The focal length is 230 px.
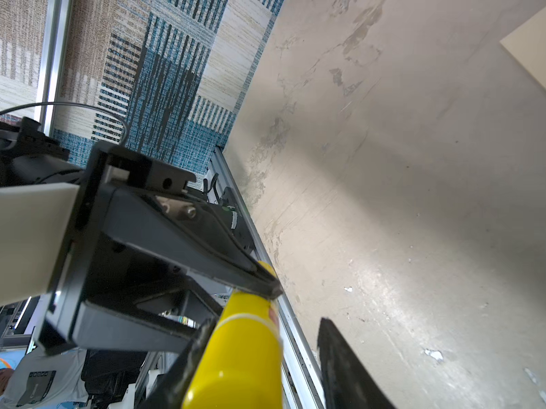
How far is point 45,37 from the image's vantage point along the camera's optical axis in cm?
44.5

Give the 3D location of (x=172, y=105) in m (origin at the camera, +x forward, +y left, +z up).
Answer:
(0.612, 0.270, 0.250)

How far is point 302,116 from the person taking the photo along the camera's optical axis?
363mm

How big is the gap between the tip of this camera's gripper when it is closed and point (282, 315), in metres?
0.232

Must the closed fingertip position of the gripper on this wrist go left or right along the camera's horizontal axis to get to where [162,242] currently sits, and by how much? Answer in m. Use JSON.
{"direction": "left", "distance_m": 0.044}

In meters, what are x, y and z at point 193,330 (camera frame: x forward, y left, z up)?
(0.101, 0.035, -0.052)

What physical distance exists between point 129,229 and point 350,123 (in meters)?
0.257

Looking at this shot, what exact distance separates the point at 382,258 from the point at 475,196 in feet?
0.272

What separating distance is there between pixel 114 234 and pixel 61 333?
4.9cm

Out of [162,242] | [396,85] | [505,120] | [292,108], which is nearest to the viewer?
[162,242]

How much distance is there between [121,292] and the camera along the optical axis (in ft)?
0.371

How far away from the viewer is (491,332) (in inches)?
5.80

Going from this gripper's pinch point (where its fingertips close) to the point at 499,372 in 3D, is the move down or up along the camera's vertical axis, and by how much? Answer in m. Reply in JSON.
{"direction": "down", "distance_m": 0.045}

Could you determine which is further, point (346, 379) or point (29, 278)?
point (29, 278)

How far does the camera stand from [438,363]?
6.52 inches

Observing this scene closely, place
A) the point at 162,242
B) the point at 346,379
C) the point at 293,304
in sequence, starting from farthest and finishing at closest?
1. the point at 293,304
2. the point at 162,242
3. the point at 346,379

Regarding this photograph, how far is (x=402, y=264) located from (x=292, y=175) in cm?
19.5

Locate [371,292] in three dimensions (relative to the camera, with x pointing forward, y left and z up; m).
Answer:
(0.216, -0.091, -0.076)

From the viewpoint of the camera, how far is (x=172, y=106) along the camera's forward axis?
61.3 centimetres

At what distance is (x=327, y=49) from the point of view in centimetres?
34.6

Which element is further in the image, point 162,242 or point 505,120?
point 505,120

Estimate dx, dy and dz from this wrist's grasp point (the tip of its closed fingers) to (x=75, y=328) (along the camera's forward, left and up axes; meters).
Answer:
(0.006, 0.085, -0.002)

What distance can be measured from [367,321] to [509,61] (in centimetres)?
21.8

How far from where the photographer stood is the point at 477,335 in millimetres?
152

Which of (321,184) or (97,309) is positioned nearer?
(97,309)

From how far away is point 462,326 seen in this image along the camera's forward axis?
6.27 inches

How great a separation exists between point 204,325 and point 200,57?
25.58 inches
